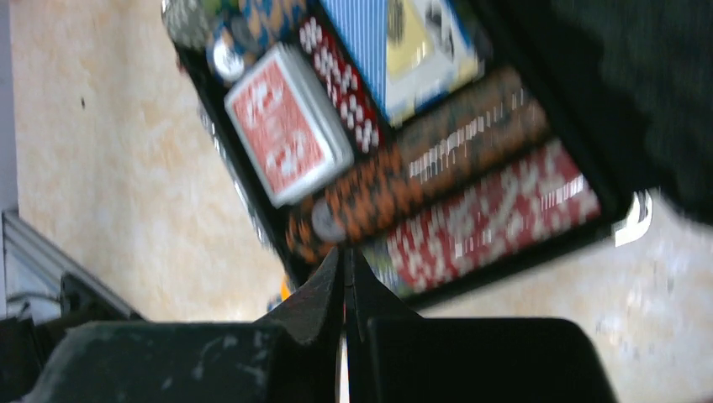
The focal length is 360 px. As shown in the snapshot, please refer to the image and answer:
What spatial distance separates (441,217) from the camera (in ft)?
0.63

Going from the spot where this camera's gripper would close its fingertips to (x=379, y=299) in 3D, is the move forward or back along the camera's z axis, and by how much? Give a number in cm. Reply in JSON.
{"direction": "back", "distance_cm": 5.9}

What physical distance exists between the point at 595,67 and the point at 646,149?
39mm

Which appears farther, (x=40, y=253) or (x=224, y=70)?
(x=40, y=253)

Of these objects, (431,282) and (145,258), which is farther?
(145,258)

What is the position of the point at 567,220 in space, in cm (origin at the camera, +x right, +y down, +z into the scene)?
(9.6, 0.7, 16.4)

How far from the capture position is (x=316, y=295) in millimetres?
93

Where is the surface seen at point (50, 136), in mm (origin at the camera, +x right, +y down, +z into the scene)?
(-415, -92, 486)

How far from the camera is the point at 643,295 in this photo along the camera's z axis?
0.19 metres

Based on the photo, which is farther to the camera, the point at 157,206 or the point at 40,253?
the point at 40,253

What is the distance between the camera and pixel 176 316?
0.40 m

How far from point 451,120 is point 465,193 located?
0.126 ft

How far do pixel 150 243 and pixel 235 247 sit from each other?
13.7 cm

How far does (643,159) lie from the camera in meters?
0.15

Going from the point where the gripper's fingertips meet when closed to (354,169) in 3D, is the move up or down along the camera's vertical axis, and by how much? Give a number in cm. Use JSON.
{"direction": "up", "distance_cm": 4.2}

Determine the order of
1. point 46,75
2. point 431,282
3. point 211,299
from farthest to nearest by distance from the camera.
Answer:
point 46,75, point 211,299, point 431,282

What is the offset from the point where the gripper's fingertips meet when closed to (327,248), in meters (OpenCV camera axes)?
(-0.015, 0.008, 0.089)

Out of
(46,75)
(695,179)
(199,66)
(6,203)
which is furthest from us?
(6,203)

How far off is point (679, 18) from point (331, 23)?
172mm

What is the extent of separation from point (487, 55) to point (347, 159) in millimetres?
101

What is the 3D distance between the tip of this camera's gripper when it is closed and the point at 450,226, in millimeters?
65

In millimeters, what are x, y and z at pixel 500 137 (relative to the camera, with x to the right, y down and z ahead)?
(69, -32, 173)

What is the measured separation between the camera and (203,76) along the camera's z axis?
0.905 ft

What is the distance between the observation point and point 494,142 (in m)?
0.18

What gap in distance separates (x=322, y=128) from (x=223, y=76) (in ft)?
0.34

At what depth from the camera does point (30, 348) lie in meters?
0.38

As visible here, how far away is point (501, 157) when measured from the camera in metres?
0.18
